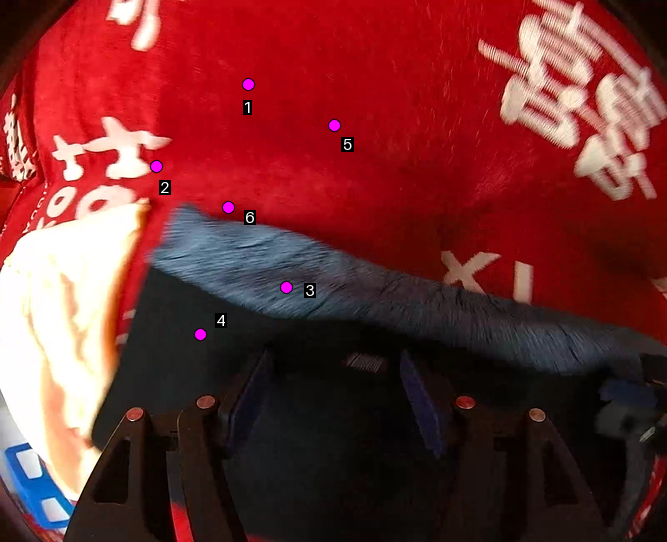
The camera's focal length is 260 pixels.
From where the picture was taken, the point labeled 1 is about 5.0 inches away.
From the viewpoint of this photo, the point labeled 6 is 7.6 inches away.
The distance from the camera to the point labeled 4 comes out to 4.9 inches.
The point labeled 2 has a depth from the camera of 7.7 inches.
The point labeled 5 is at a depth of 5.9 inches.
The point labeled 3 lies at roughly 5.2 inches from the camera.
